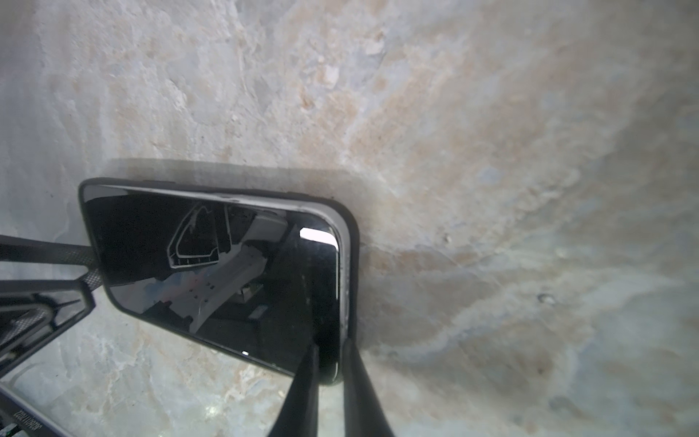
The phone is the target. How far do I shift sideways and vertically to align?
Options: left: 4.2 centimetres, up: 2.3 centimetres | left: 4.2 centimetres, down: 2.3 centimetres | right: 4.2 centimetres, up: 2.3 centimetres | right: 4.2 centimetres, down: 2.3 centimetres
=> left: 4.2 centimetres, up: 2.3 centimetres
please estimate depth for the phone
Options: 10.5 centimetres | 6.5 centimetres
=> 10.5 centimetres
